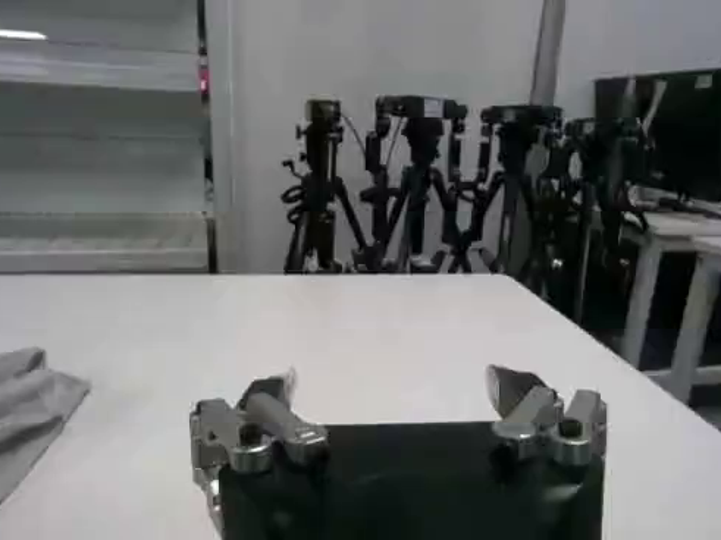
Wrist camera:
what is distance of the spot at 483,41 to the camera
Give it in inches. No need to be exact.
around 65 in
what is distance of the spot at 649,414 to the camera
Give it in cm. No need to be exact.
around 41 cm
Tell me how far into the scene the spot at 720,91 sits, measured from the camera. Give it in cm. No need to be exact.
around 125 cm
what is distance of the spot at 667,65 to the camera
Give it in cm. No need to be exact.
around 180 cm
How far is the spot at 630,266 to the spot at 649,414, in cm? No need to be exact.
around 110 cm
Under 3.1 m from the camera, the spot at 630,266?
yes
